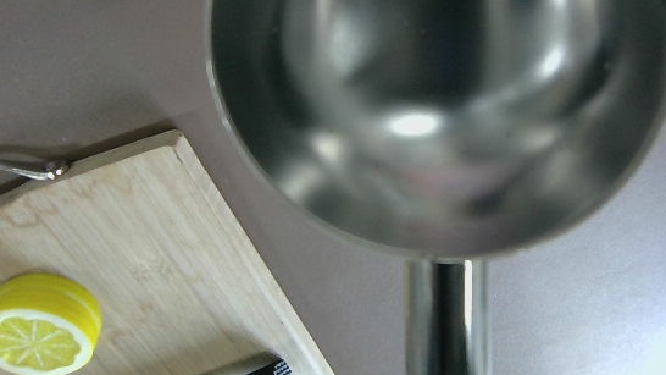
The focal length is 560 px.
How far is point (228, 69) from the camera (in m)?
0.115
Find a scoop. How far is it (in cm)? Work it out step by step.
Location: (443, 32)
Endpoints: (221, 108), (662, 108)
Span in pixels = 662 − 221 = 441 px
Actual span ≈ 9.6 cm
Distance from the camera = focal length × actual span ÷ span in pixels = 560 × 9.6 ÷ 441 = 12.2 cm
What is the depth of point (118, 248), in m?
0.306
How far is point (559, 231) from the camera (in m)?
0.125
